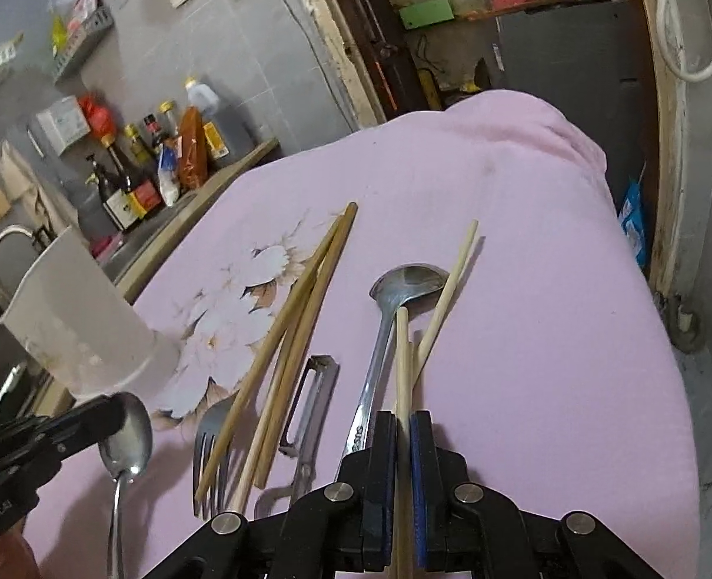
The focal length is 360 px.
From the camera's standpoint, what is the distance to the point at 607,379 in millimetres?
107

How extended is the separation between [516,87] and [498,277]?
3.412 feet

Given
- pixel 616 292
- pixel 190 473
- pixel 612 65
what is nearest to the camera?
pixel 616 292

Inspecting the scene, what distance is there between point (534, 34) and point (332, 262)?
103.4 cm

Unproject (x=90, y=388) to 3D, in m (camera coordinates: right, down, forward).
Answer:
(-0.218, 0.071, 0.227)

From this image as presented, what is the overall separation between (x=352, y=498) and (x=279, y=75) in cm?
86.7

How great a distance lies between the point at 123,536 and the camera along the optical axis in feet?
0.468

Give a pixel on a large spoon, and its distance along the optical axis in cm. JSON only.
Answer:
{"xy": [407, 284], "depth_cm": 18.1}

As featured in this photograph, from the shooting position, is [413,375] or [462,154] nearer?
[413,375]

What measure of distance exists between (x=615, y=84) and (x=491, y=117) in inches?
36.69

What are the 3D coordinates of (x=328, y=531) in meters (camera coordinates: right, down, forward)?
(-0.007, 0.051, 0.065)

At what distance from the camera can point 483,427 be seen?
0.385 ft

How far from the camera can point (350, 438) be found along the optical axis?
0.453 feet

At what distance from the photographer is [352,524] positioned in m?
0.069

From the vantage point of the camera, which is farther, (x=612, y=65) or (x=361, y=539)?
(x=612, y=65)

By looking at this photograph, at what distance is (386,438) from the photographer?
0.098 m

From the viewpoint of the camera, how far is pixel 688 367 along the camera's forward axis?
646 millimetres

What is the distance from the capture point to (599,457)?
89mm
